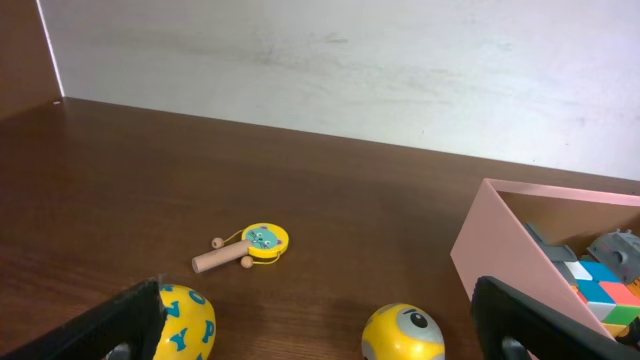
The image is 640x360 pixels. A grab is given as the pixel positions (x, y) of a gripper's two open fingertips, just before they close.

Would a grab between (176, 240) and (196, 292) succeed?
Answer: No

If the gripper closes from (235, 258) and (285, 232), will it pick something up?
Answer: No

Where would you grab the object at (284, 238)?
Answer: [[230, 239], [249, 273]]

